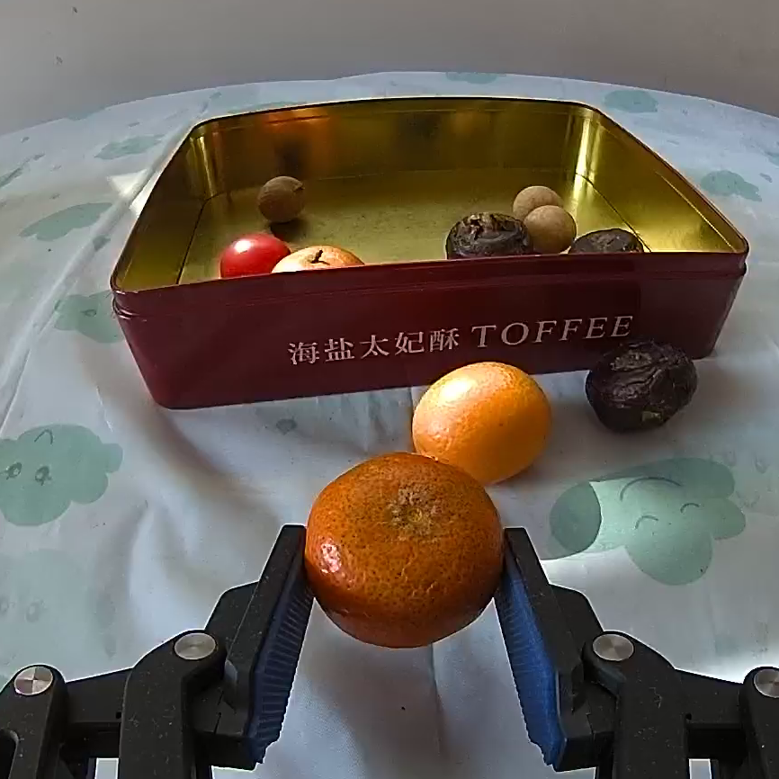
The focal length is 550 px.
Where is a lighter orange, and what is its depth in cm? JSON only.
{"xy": [480, 422], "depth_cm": 15.3}
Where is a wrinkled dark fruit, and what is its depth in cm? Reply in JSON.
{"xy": [640, 384], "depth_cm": 16.5}
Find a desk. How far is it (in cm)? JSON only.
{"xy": [56, 560], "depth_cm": 14.7}
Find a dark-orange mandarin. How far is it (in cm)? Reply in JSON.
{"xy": [405, 550], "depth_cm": 10.0}
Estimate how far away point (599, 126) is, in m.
0.286
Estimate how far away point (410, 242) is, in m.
0.267
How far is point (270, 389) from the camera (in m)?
0.191
